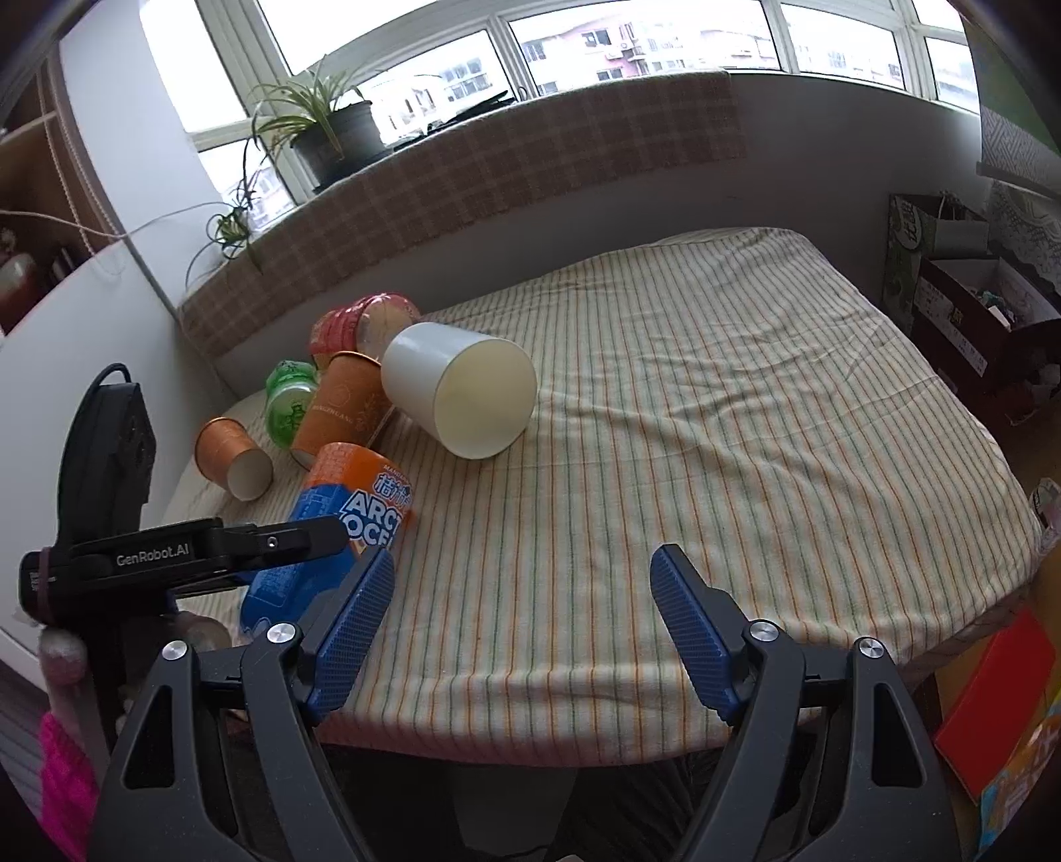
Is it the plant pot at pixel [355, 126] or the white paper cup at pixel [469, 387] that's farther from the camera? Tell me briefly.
The plant pot, by depth.

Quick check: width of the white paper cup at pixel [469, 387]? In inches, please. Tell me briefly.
Around 2.6 in across.

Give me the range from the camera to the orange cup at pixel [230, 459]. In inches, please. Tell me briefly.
That's 11.5 in.

